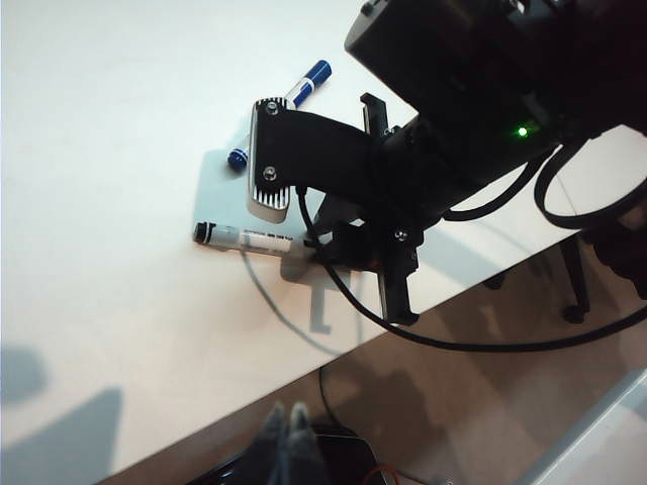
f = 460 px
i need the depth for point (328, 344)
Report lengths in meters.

Approximately 0.357 meters.

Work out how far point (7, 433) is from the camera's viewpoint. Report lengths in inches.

Maybe 9.9 inches.

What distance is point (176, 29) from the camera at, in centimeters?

The camera is 37.4 centimeters from point (176, 29).

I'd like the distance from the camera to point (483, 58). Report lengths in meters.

0.197 meters from the camera.

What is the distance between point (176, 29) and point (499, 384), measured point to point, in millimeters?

1430 millimeters or so.

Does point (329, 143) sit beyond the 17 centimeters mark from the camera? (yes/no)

Yes.

